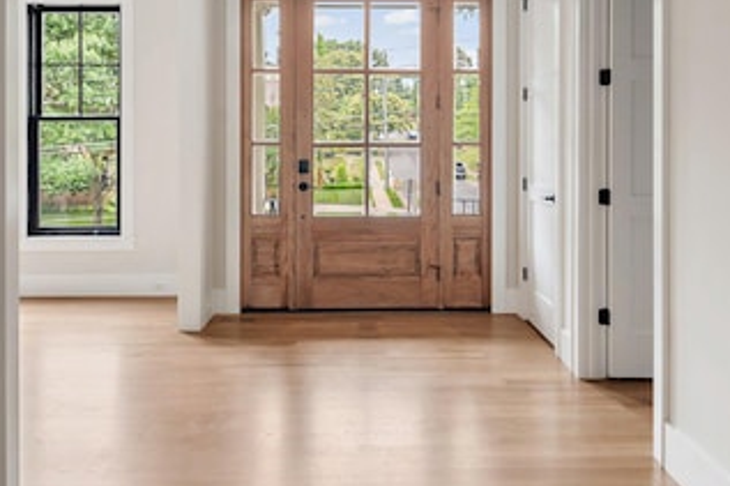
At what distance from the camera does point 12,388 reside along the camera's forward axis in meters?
2.42

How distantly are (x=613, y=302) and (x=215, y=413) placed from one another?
204 cm

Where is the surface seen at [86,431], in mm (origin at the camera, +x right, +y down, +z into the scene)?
(-1162, 776, 3518)

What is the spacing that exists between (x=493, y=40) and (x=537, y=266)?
1.62 m

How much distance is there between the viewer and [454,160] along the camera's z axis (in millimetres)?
5834

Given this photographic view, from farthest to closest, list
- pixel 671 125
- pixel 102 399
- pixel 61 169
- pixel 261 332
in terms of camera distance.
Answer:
pixel 61 169 > pixel 261 332 > pixel 102 399 > pixel 671 125

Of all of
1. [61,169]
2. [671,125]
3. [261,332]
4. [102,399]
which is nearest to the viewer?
[671,125]

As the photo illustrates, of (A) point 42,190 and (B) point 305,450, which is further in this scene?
(A) point 42,190

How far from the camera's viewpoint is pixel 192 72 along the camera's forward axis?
5.24m

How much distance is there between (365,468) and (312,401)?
838mm

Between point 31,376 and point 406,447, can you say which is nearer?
point 406,447

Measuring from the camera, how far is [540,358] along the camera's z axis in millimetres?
4681

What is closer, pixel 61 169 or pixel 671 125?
pixel 671 125

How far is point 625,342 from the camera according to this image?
4226mm

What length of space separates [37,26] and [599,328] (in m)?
4.86

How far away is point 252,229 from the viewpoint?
5861 mm

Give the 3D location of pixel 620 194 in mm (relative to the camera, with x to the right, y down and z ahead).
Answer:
(1292, -250, 4064)

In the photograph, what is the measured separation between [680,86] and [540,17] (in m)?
2.45

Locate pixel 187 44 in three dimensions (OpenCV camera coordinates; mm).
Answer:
(-1163, -1304, 5219)

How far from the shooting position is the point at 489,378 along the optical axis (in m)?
4.27

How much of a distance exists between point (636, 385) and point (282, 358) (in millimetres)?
1907

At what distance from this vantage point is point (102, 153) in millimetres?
6517

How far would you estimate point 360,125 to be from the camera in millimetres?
5793
